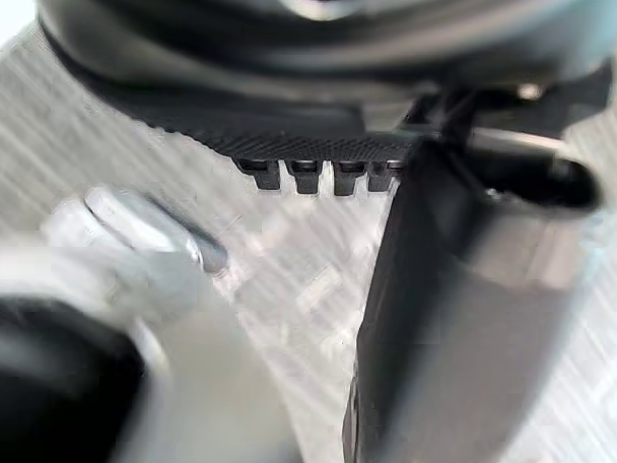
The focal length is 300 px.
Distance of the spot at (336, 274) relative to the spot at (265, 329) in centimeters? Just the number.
19.1
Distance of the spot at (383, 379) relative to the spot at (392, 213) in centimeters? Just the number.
3.6
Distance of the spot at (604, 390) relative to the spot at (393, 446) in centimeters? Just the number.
141.0
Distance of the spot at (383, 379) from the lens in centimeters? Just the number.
6.3
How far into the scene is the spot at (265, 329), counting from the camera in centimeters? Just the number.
63.5
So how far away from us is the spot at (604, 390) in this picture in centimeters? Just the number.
93.9
